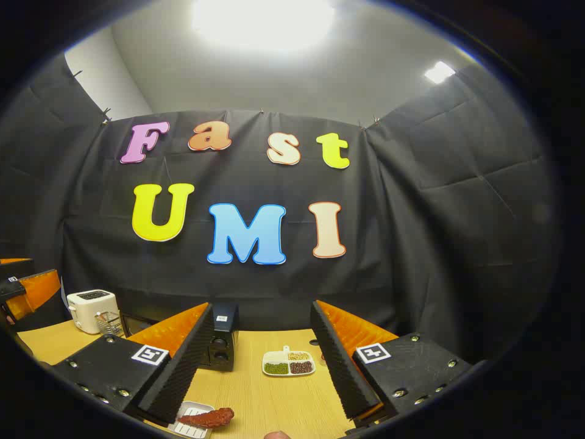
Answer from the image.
Operator: Any idea how far the surface at (393, 281) is from the surface at (230, 244), in millimetres?
Robot: About 804 mm
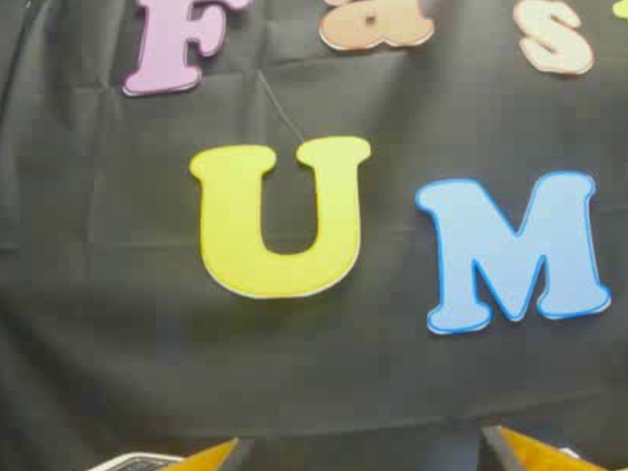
Operator: Any idea how far the surface at (244, 13) is from the surface at (114, 169), in millimetres?
Robot: About 549 mm
